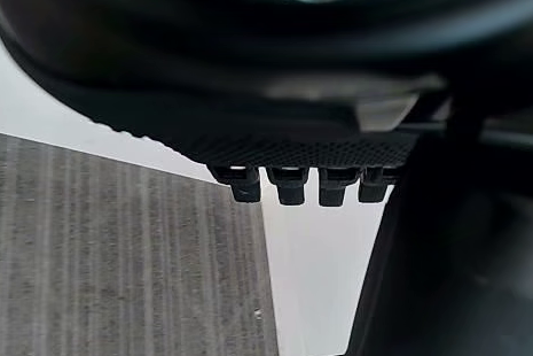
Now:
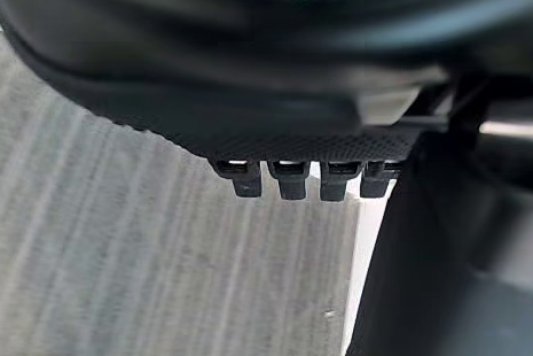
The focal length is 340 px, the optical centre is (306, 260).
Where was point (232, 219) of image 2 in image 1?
[130, 245]
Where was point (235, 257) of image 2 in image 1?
[146, 282]
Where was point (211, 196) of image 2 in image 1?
[99, 226]
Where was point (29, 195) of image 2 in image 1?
out of view
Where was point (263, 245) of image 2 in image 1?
[173, 262]
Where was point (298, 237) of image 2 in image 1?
[208, 245]
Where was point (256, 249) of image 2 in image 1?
[166, 269]
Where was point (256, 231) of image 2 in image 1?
[161, 250]
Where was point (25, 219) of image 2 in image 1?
out of view
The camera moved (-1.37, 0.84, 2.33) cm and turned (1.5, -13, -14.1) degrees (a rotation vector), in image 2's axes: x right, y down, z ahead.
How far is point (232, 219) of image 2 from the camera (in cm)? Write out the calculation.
Same point in image 1: (130, 245)
Lens distortion: small
Without the rotation = (130, 245) rotated by (-1.5, 13, 14.1) degrees = (225, 225)
Parallax in x = 225 - 232 = -7 px, too small to triangulate
Depth ≈ 65.6 cm
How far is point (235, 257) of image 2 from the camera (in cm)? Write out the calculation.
Same point in image 1: (146, 282)
Lens distortion: small
Without the rotation = (146, 282) rotated by (-1.5, 13, 14.1) degrees = (230, 261)
Parallax in x = 230 - 235 = -5 px, too small to triangulate
Depth ≈ 64.4 cm
